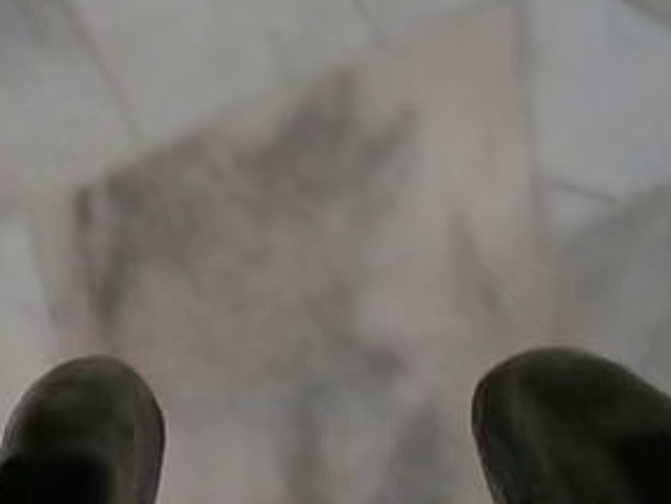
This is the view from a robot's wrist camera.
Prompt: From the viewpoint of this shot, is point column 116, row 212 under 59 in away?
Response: yes

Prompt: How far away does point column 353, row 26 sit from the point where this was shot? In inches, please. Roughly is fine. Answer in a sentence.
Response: The camera sees point column 353, row 26 at a depth of 27 in.

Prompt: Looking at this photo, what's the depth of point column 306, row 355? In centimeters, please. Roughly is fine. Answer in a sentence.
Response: The distance between the lens and point column 306, row 355 is 64 cm.

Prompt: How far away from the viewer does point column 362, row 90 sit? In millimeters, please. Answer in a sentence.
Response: Along the camera's viewing axis, point column 362, row 90 is 684 mm out.

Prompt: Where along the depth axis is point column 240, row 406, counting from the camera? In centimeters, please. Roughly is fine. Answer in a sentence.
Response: From the viewpoint of this photo, point column 240, row 406 is 63 cm away.

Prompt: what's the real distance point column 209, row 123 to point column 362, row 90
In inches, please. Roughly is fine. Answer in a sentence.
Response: The Euclidean distance from point column 209, row 123 to point column 362, row 90 measures 4 in.

